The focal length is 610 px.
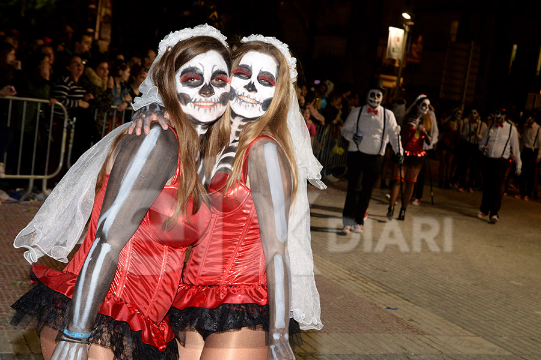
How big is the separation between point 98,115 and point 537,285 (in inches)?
241

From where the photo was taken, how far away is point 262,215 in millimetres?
2354

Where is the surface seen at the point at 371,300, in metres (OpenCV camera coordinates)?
(0.99, 1.18, 5.96)

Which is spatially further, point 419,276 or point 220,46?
point 419,276

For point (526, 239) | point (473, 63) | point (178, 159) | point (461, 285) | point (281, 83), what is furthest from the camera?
point (473, 63)

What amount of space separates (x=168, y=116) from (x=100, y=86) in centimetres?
650

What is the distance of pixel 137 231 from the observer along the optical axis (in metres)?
2.27

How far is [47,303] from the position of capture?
2201 millimetres

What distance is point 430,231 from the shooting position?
9664mm

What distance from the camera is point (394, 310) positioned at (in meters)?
5.73

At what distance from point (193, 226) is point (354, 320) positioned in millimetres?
3288

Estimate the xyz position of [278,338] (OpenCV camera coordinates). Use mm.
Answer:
(28, 590, 2268)

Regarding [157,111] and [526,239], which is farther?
[526,239]

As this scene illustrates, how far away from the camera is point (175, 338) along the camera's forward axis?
8.42 ft

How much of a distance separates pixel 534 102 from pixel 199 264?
33.5 m

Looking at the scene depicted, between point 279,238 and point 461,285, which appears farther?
point 461,285

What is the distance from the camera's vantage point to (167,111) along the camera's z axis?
2.35m

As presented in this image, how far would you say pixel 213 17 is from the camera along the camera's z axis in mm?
13867

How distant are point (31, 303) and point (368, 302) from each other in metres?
4.11

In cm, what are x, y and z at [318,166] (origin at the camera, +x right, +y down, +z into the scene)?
(24, -7, 298)

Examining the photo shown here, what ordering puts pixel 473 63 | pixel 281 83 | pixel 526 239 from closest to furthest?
pixel 281 83 → pixel 526 239 → pixel 473 63

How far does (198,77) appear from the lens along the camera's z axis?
2418 mm

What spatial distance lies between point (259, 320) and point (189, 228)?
49 cm
